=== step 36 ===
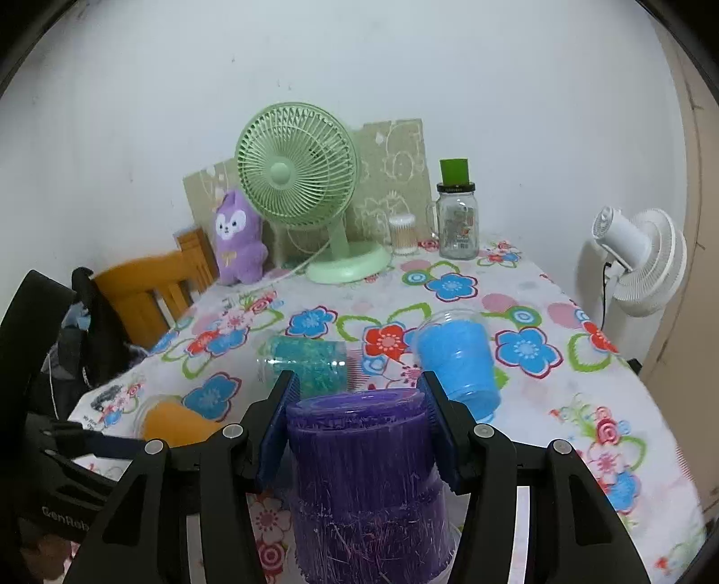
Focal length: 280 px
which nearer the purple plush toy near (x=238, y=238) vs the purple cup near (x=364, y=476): The purple cup.
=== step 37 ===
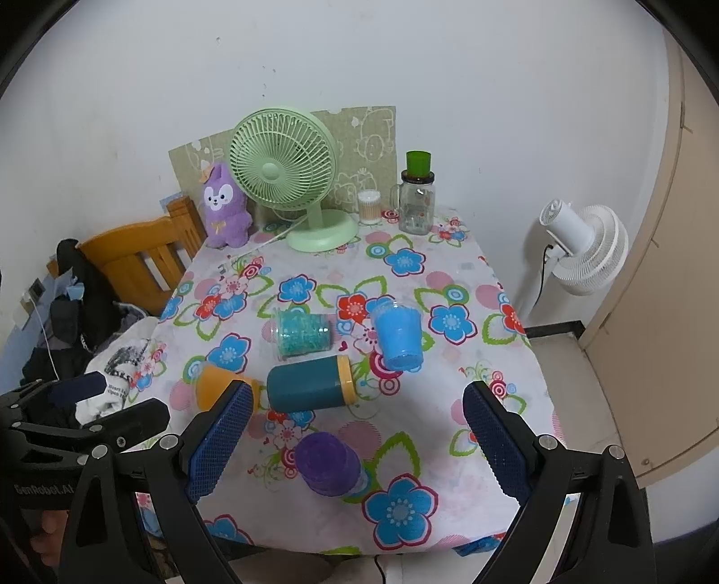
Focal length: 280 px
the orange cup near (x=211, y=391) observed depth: 30.8 centimeters.
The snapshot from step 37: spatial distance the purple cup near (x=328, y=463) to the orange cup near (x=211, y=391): 18.2 centimeters.
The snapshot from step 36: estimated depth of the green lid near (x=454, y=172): 41.8 centimeters.
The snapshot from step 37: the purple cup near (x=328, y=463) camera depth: 22.9 centimeters.
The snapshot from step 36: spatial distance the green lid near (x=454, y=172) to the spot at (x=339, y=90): 30.9 centimeters.
